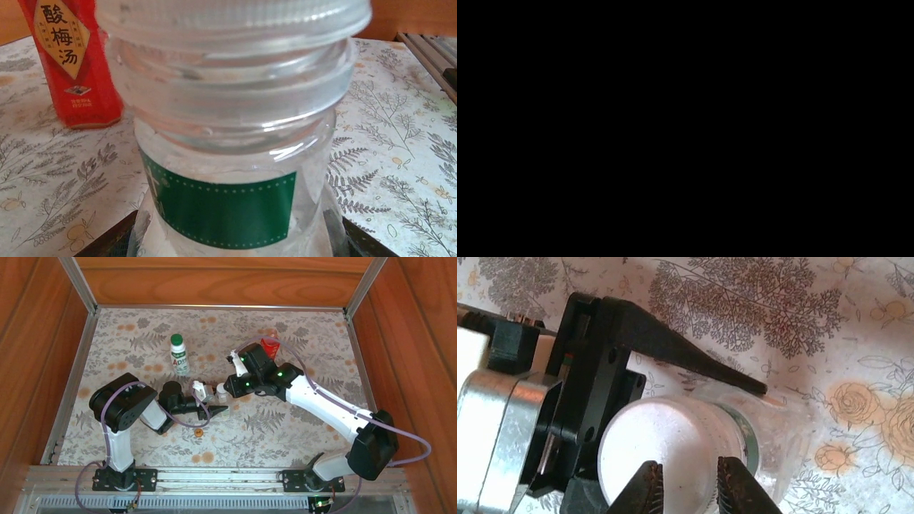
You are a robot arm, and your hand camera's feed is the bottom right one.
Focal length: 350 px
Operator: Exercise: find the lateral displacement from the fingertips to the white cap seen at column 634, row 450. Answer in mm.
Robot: Left 17 mm.
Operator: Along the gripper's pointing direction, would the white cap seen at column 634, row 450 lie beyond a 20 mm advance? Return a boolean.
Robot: False
